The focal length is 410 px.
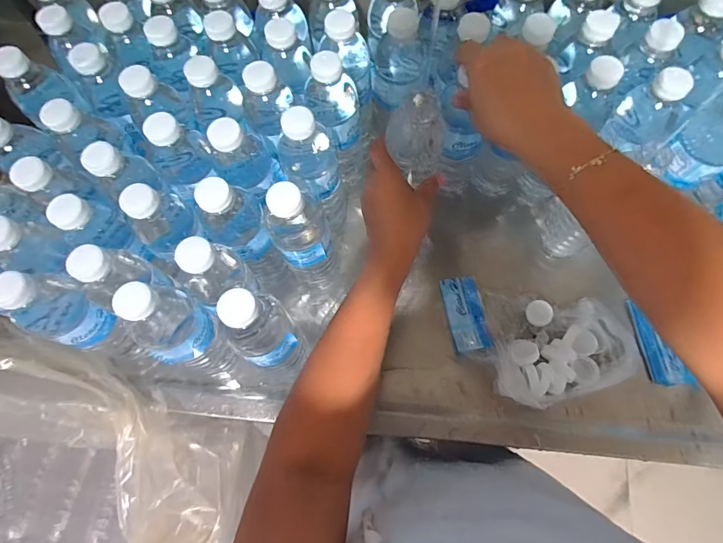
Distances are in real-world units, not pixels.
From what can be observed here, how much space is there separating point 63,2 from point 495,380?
664 mm

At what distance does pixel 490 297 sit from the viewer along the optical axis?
536mm

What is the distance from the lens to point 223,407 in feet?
1.637

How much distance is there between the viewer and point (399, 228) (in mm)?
396

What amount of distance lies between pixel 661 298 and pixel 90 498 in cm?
88.3

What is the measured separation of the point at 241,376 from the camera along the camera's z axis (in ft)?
1.652

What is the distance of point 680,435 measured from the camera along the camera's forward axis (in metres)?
0.436

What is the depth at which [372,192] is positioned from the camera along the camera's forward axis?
16.58 inches

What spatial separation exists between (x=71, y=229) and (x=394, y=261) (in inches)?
11.65

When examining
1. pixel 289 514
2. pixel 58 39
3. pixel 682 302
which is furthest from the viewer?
pixel 58 39

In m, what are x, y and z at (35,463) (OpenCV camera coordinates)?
(-0.499, 0.294, 0.641)

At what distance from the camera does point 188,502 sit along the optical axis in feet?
1.547

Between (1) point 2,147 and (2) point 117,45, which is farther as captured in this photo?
(2) point 117,45

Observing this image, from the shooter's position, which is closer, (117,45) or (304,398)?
(304,398)

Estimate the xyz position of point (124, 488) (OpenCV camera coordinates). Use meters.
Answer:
(-0.257, 0.234, 0.452)

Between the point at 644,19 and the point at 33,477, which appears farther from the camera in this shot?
the point at 33,477

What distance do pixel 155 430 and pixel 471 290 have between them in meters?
0.410

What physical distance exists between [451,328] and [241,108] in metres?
0.355

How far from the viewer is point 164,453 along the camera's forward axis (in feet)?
1.510

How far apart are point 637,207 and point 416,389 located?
0.316m

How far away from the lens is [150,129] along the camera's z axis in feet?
1.271

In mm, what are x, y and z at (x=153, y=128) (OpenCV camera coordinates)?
(-194, -133, 387)

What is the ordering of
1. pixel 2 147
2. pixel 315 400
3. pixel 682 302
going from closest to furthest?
pixel 682 302
pixel 315 400
pixel 2 147
